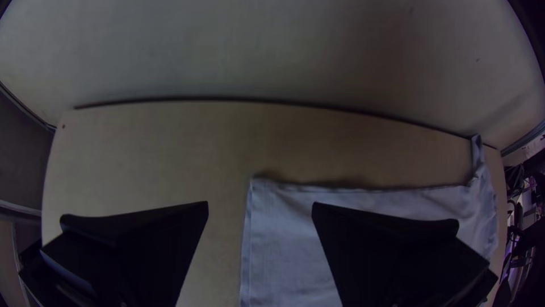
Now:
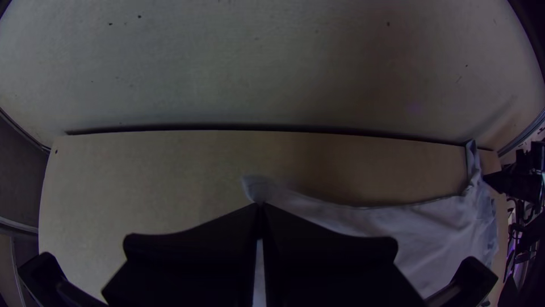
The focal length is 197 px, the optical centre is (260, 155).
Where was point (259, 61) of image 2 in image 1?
[283, 36]
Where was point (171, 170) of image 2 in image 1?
[187, 143]
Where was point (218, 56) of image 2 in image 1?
[244, 28]
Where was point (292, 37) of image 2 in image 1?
[318, 15]
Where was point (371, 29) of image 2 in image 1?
[392, 15]
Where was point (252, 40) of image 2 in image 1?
[280, 15]
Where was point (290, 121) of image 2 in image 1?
[308, 99]
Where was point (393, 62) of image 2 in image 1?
[409, 47]
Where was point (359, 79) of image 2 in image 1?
[377, 61]
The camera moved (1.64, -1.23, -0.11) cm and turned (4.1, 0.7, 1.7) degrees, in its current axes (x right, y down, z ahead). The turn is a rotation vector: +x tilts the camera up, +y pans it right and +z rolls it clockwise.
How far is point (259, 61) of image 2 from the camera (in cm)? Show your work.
Match in image 1: (283, 36)
Lens distortion: too large to triangulate
Depth by eye: about 15.2 cm
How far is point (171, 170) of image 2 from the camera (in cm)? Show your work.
Match in image 1: (187, 143)
Lens distortion: too large to triangulate
Depth by eye: about 19.6 cm
